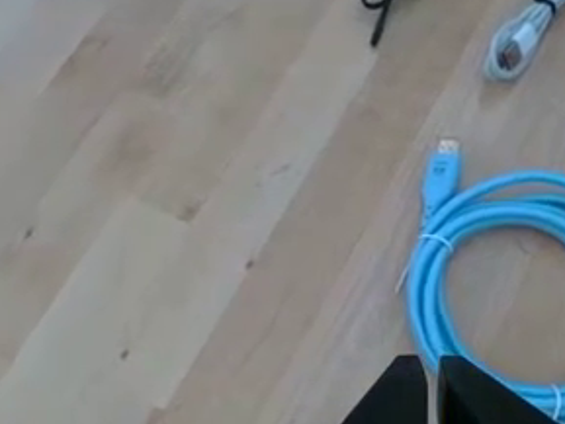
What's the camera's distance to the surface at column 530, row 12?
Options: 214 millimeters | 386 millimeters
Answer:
386 millimeters
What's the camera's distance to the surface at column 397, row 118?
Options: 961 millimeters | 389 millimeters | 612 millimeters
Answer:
389 millimeters
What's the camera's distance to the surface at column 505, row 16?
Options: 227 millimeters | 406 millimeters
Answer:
406 millimeters
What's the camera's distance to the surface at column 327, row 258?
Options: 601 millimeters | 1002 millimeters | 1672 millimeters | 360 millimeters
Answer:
360 millimeters
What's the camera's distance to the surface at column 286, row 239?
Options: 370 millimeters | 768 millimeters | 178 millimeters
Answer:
370 millimeters
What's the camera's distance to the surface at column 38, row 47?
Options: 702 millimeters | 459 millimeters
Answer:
459 millimeters
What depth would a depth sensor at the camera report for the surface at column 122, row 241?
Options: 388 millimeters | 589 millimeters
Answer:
388 millimeters
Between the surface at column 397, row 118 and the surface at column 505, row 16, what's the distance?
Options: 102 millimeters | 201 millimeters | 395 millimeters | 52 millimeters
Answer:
102 millimeters
